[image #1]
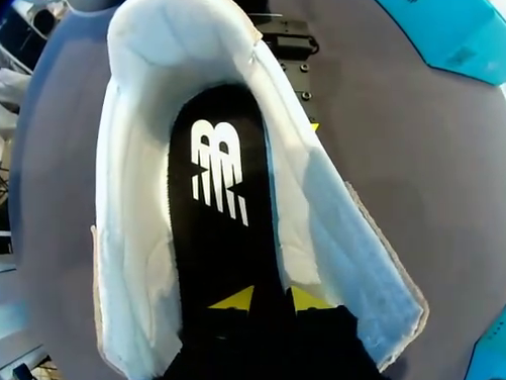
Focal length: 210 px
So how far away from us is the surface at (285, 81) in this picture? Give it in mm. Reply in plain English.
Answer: Estimated at 70 mm.
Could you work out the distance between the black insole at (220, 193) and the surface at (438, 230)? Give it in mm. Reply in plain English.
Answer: About 196 mm apart.
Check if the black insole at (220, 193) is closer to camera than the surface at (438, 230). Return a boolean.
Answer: true
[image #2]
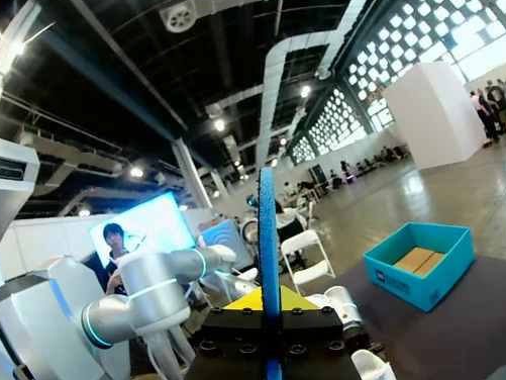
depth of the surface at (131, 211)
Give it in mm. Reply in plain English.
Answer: About 1952 mm.
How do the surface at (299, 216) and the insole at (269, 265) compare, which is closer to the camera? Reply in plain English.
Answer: The insole at (269, 265).
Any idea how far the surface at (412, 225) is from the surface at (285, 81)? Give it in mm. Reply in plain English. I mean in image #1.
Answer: Roughly 160 mm.
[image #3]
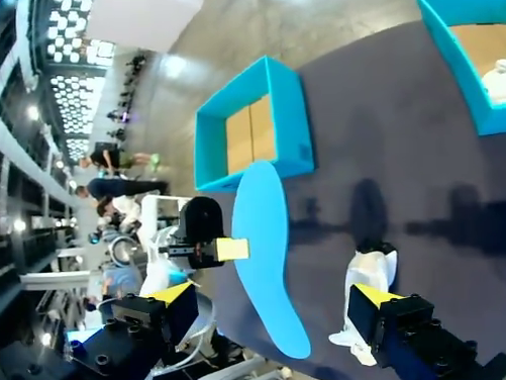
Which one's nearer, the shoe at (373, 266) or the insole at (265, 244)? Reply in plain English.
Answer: Closer: the insole
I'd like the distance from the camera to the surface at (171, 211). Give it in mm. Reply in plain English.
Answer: The camera is 3038 mm from the surface at (171, 211).
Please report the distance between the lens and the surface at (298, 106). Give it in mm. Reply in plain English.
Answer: 520 mm, roughly.
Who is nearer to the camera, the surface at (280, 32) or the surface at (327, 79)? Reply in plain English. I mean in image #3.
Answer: The surface at (327, 79) is nearer the lens.
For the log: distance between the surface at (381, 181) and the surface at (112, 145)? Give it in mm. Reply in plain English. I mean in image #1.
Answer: Close to 177 mm.
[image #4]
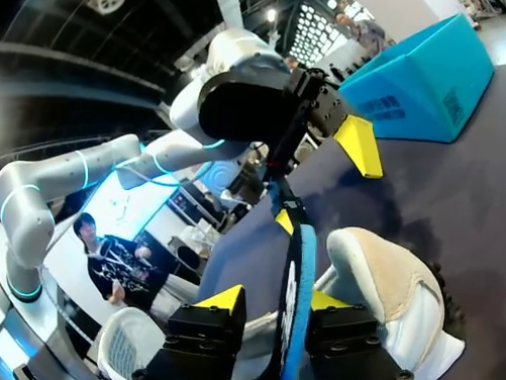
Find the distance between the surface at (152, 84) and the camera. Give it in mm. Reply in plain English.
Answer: Roughly 5379 mm.
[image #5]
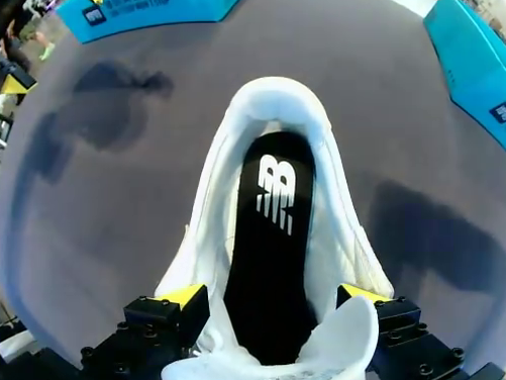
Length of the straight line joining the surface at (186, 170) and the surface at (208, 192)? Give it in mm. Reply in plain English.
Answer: Around 106 mm.
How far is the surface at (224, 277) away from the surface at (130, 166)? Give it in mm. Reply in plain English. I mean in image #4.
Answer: Best guess: 409 mm.
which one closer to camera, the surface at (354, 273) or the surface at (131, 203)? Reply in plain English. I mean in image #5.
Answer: The surface at (354, 273) is closest.
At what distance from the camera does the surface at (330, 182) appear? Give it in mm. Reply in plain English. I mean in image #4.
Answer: Its depth is about 453 mm.
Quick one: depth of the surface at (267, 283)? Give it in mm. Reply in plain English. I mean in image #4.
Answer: I'd estimate 340 mm.
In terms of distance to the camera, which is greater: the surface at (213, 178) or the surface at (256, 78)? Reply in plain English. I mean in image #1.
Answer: The surface at (213, 178) is further.
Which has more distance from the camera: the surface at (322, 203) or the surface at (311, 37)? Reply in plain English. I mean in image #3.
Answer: Looks like the surface at (311, 37).
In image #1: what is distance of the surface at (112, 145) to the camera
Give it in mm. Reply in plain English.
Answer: About 71 mm from the camera.
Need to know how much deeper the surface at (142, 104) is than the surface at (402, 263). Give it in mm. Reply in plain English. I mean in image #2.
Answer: Depth difference is 3795 mm.
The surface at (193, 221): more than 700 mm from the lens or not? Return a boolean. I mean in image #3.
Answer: false
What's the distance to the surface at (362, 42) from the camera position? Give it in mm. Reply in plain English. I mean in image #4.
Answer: Approximately 2046 mm.
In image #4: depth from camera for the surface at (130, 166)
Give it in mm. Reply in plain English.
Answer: It's 542 mm away.
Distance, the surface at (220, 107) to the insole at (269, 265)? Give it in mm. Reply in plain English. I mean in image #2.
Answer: Approximately 6699 mm.
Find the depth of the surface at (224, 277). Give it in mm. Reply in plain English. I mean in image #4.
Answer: The depth is 522 mm.
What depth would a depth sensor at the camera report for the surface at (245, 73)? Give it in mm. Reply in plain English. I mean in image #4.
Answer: Estimated at 197 mm.
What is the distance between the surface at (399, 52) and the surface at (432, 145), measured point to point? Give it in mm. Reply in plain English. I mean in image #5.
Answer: Best guess: 179 mm.
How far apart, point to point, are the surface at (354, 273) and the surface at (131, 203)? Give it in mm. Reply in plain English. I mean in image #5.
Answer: 222 mm
